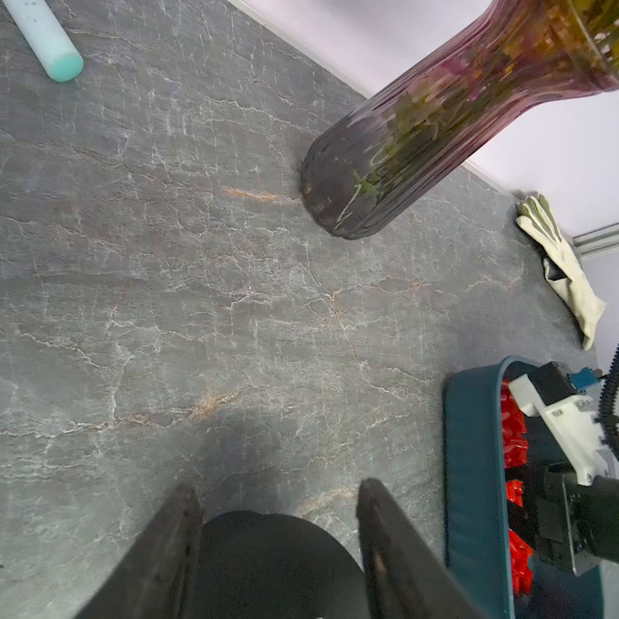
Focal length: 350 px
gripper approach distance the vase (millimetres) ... 164
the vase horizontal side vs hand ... right
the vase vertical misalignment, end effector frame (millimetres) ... 116 up
